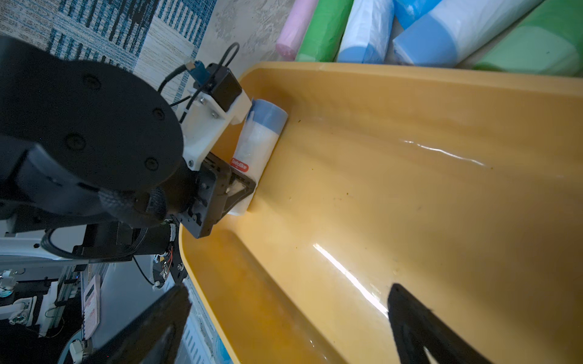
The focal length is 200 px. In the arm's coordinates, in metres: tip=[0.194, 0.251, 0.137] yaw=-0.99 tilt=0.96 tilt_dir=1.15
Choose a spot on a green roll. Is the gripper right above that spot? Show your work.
Green roll: at (320, 44)
Where the gripper would land: (371, 273)
Error right in the picture ≈ -0.021 m
Error up in the picture ≈ 0.235 m
Picture right, in the arm's axes = (cos(yaw), sin(yaw)) = (cos(-0.99), sin(-0.99)) = (0.549, -0.836)
Picture up, in the arm's axes = (-sin(yaw), cos(yaw)) = (0.836, 0.549)
Move = error right * picture right + error up * picture up = -0.021 * (0.549, -0.836) + 0.235 * (0.836, 0.549) = (0.185, 0.147) m
New position = tip + move = (0.194, 0.251) + (0.185, 0.147) = (0.379, 0.398) m
Length of the move = sqrt(0.185^2 + 0.147^2) = 0.236 m
Lined up (within 0.02 m)? 0.236 >= 0.02, so no
